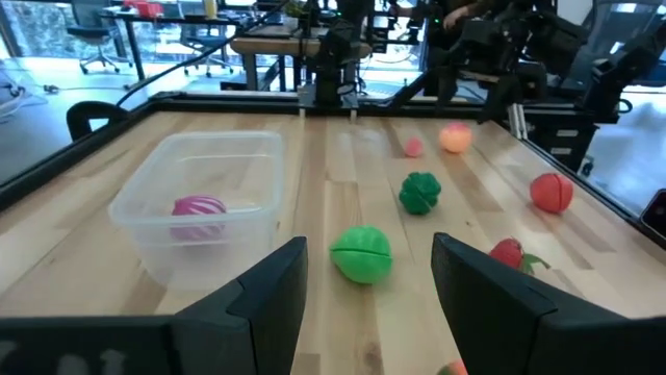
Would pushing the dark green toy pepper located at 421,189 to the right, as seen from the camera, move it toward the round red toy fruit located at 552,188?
yes
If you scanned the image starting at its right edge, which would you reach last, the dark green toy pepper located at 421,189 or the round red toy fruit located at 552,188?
the dark green toy pepper
